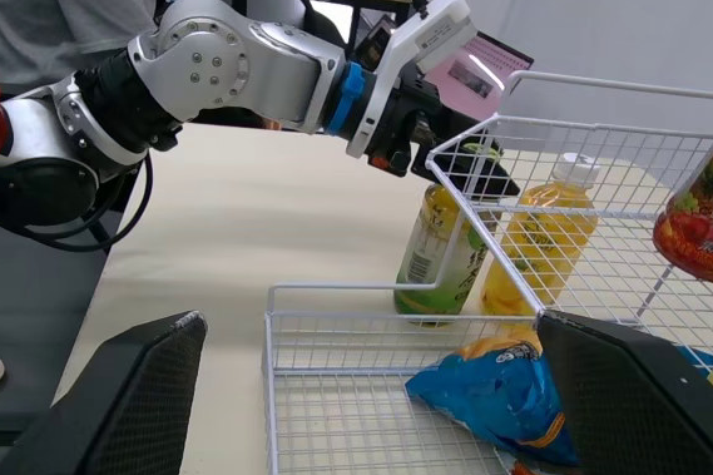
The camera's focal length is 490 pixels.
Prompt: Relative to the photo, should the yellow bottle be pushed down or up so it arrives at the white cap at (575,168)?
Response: up

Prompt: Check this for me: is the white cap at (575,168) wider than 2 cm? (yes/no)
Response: Yes.

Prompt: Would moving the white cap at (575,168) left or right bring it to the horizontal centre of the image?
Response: left

